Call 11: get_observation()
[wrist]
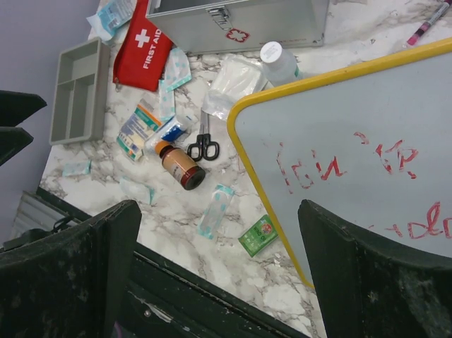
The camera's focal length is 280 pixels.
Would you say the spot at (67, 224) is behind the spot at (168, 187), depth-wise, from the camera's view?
yes
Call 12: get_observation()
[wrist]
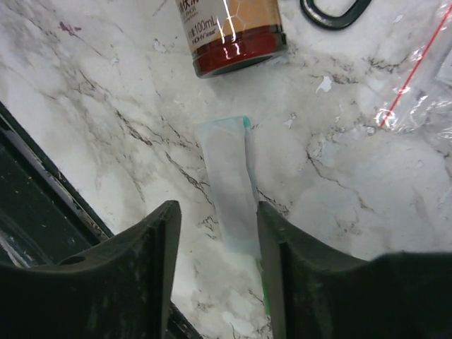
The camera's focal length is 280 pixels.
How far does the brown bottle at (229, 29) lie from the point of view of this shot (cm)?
10.8
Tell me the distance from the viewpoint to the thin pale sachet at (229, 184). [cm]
17.6
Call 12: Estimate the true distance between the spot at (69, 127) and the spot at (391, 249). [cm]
22.2
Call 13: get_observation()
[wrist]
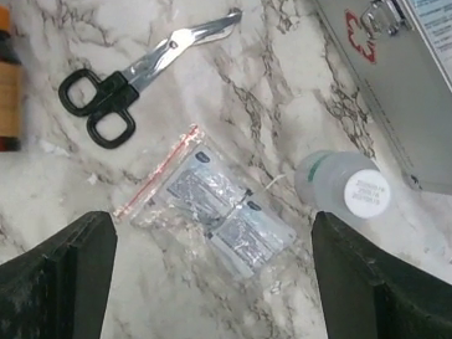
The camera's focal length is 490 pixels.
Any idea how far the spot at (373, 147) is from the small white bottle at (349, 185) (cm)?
11.5
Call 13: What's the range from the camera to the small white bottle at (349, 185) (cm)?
27.7
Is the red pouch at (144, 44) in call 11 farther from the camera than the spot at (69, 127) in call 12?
yes
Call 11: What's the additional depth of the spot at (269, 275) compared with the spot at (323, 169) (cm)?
18.8
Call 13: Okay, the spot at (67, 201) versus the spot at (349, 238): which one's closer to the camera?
spot at (349, 238)
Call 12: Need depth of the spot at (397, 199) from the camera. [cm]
15.9
